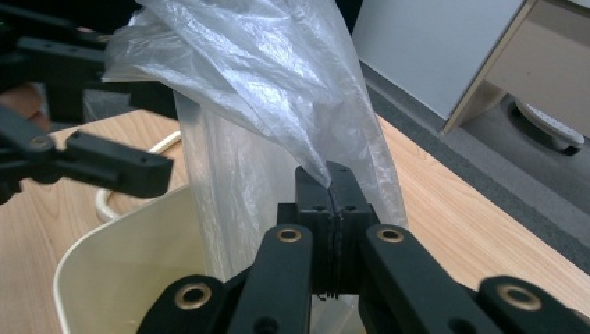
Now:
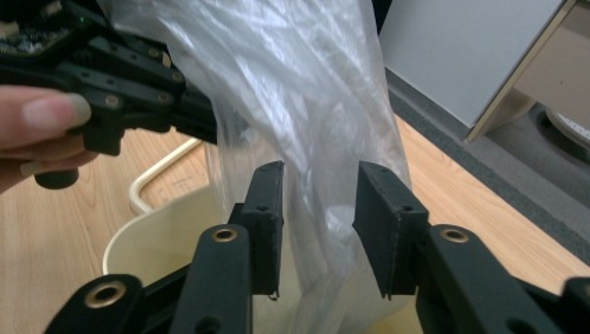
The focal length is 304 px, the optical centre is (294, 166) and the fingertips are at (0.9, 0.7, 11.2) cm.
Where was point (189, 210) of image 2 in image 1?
[160, 215]
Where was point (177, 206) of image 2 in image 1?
[146, 211]
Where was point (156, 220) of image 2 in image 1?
[122, 227]
